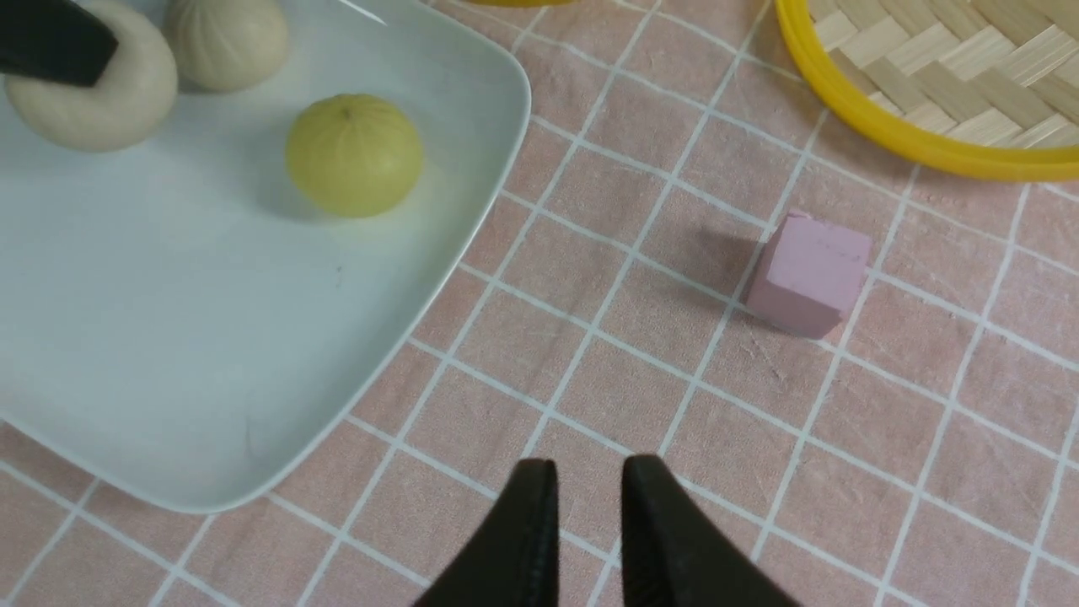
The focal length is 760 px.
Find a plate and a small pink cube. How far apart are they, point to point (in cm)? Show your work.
Plate: at (212, 310), depth ≈ 32.4 cm
Small pink cube: at (811, 271), depth ≈ 29.9 cm
Offset across the image ≈ 24.5 cm
Depth offset = 32.4 - 29.9 = 2.5 cm
Distance = sqrt(offset across the image^2 + depth offset^2) = sqrt(24.5^2 + 2.5^2) = 24.6 cm
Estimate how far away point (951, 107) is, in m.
0.348
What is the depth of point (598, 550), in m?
0.296
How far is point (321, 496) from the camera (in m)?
0.303
